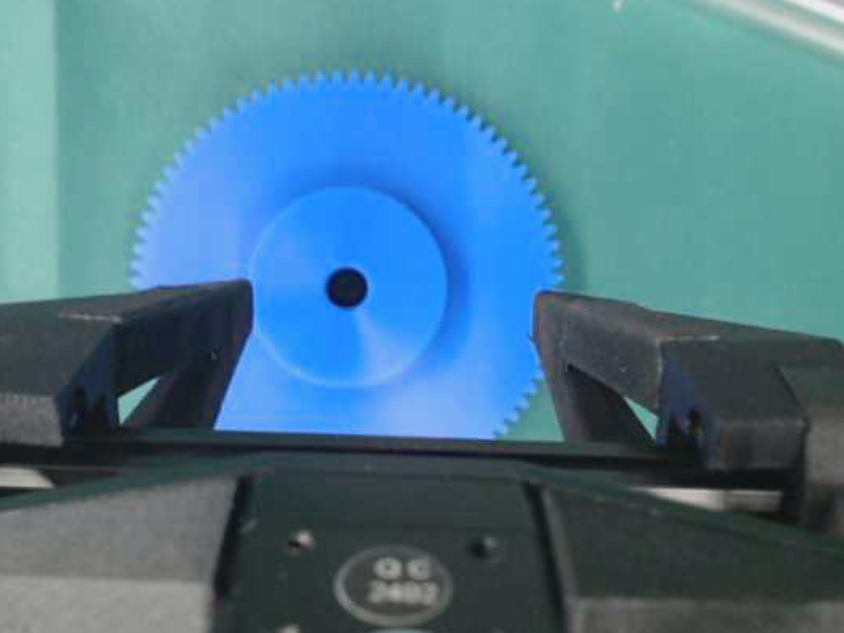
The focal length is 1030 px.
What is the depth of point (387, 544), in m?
0.090
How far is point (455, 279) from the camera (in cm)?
28.4
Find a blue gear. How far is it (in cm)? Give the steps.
Pixel: (382, 223)
Edges: (136, 246), (558, 260)
Size in pixels = √((558 − 136)² + (260 − 246)²) = 422 px
Real size ≈ 11.8 cm
Depth = focal length × real size / size in pixels = 1030 × 11.8 / 422 = 28.8 cm
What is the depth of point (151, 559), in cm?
8.9
